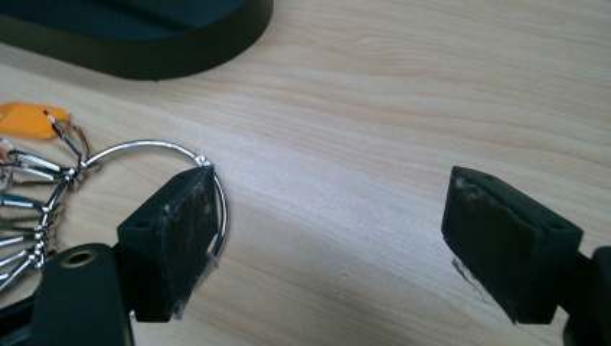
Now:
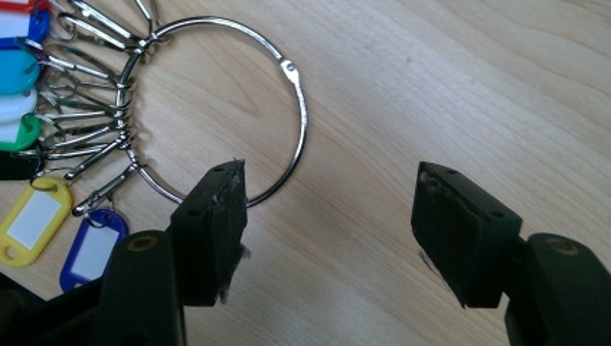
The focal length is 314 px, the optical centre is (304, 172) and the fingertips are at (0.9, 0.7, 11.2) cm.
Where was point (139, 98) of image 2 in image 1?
[64, 221]
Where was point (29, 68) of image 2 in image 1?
out of view
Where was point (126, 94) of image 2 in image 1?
[50, 216]
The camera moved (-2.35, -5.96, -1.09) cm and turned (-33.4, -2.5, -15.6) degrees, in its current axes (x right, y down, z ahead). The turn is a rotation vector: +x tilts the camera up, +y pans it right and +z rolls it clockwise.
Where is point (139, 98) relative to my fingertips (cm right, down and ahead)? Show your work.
Same point in image 1: (64, 221)
Lens distortion: small
Corrected for the turn = (64, 221) rotated by (33.4, 2.5, 15.6) degrees = (73, -45)
Parallax in y = -45 - 98 = -143 px
Pixels from centre = -45 - 172 = -217 px
Depth = (focal length * move down - pixels from centre * move ahead) / parallax = (314 * (-5.96) - (-217) * (-1.09)) / (-143) = (-1871.44 - 236.53) / (-143) = -2107.97 / (-143) = 14.7 cm
Right of the camera = (x - centre x) * depth / focal length = (139 - 304) * 14.7 / 314 = -7.7 cm
Down from the camera = (y - centre y) * depth / focal length = (98 - 172) * 14.7 / 314 = -3.5 cm
From the fingertips = (right, down, depth) - fingertips = (-7.7, -3.5, 14.7) - (0.9, 0.7, 11.2) = (-8.6, -4.2, 3.5) cm
Between the fingers? no
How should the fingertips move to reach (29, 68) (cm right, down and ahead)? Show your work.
Same point in image 1: out of view, so can't triangulate
Depth by eye ≈ 13.5 cm
Right of the camera = (x - centre x) * depth / focal length = (29 - 304) * 13.5 / 314 = -11.8 cm
Down from the camera = (y - centre y) * depth / focal length = (68 - 172) * 13.5 / 314 = -4.5 cm
From the fingertips = (right, down, depth) - fingertips = (-11.8, -4.5, 13.5) - (0.9, 0.7, 11.2) = (-12.7, -5.2, 2.3) cm
Between the fingers? no
